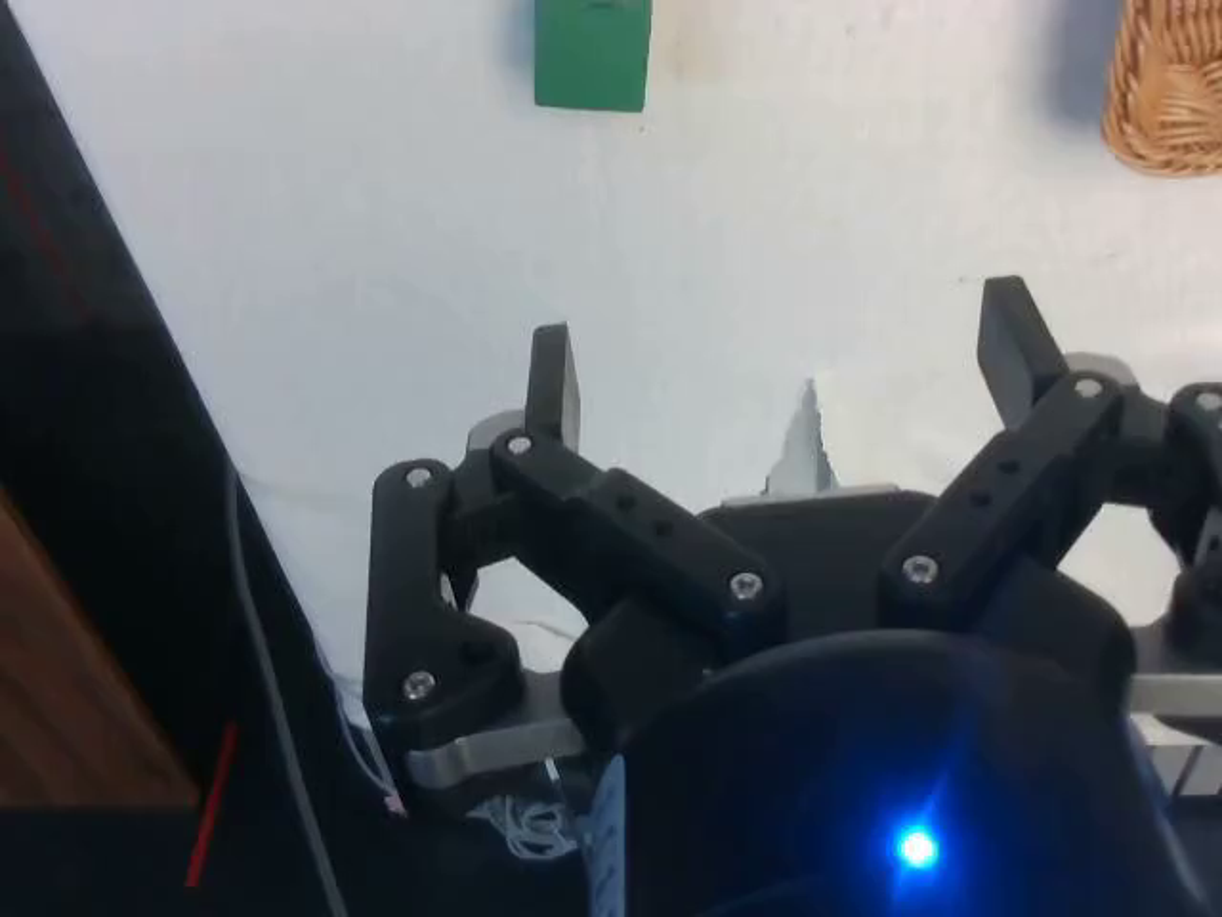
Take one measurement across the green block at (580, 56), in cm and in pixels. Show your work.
Real size ≈ 5.0 cm
Edge pixels: (531, 56), (648, 56)
Apparent size = 648 - 531 = 117 px
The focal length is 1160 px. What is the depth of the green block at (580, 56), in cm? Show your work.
Distance = focal length * real size / apparent size = 1160 * 5.0 / 117 = 49.6 cm
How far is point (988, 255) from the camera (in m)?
0.628
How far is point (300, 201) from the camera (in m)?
0.616
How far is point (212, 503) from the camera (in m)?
1.520
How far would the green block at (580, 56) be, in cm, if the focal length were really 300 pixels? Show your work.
Distance = focal length * real size / apparent size = 300 * 5.0 / 117 = 12.8 cm
